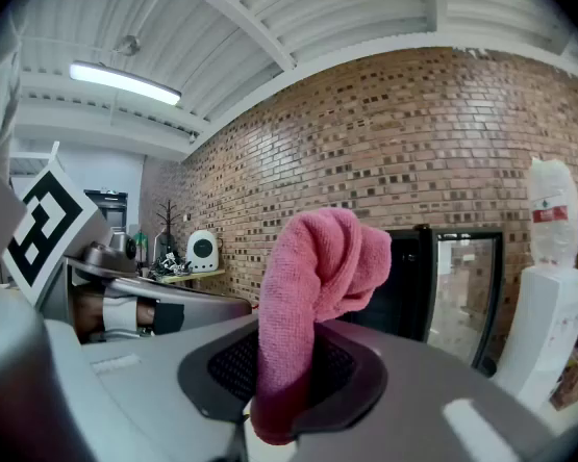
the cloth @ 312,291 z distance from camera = 74 millimeters
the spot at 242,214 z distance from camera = 1468 millimeters
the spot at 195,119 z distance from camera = 1974 millimeters
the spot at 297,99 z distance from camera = 1145 millimeters
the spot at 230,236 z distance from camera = 1566 millimeters
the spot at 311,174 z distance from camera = 1073 millimeters
